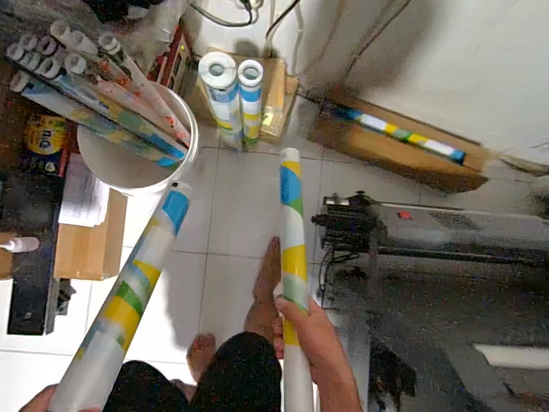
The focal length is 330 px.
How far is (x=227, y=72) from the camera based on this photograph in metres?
0.670

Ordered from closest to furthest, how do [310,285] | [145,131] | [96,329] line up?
1. [96,329]
2. [145,131]
3. [310,285]

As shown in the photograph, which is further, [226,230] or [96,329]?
[226,230]

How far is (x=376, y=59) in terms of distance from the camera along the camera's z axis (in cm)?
105.8

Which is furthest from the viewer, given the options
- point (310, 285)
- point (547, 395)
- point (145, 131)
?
point (310, 285)

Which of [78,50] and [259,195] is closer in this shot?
[78,50]

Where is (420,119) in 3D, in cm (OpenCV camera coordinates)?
(50.9, -30.0, 115.8)

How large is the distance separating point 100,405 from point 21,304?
78.2cm

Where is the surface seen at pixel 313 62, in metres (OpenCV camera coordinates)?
(0.131, -0.477, 1.102)

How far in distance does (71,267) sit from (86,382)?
0.696m

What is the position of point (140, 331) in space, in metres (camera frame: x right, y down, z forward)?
(-0.458, 0.430, 1.136)

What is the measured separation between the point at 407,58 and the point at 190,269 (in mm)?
1019

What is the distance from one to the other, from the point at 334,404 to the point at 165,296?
0.898 meters

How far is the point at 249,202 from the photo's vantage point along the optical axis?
4.158ft

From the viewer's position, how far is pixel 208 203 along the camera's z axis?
1.233 meters

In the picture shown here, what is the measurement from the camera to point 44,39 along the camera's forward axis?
2.261 feet

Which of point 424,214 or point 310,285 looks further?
point 310,285

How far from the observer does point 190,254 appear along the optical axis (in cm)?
122.3

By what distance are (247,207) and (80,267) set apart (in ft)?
1.926

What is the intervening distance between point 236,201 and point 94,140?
0.516 m

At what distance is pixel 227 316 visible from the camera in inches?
49.10

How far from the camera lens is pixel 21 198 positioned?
97.5 centimetres

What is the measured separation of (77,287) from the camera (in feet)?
3.842
